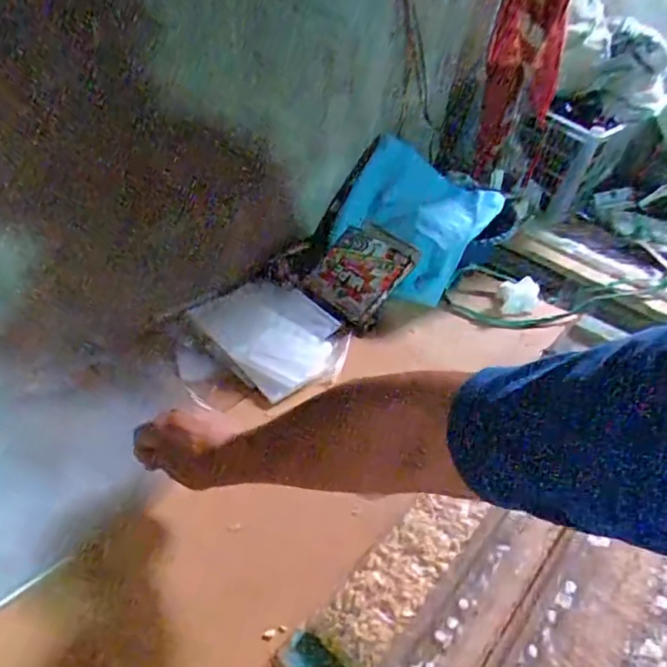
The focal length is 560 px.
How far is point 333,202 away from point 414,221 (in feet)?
0.502

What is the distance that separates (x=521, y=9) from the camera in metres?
0.803

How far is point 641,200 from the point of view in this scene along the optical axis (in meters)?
1.093

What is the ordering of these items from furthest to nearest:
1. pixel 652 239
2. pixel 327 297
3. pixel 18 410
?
pixel 652 239
pixel 327 297
pixel 18 410

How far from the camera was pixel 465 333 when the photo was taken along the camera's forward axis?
3.036 ft

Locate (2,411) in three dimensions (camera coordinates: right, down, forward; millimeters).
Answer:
(-402, 95, 681)

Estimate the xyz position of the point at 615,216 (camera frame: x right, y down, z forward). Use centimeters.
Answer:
(55.4, -23.0, 110.4)

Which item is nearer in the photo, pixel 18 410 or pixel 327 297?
pixel 18 410

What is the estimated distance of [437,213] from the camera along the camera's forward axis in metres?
0.976

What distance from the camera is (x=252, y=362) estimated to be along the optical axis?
79.6 centimetres

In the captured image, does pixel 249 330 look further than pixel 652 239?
No

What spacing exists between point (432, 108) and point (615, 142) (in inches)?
13.67

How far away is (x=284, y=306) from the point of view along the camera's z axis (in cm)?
88.6

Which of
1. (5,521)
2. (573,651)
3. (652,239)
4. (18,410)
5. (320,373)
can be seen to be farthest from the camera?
(652,239)

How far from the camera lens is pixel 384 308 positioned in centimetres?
92.4

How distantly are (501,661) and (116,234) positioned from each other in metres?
0.636

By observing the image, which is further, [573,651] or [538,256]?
[538,256]

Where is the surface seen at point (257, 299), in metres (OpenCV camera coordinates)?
(-0.119, -0.054, 0.878)

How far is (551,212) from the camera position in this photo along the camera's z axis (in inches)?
45.49

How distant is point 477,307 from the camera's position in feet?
3.300

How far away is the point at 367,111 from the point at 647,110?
20.64 inches

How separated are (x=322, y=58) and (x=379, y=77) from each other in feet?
0.519

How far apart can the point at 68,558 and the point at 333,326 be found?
0.472 metres
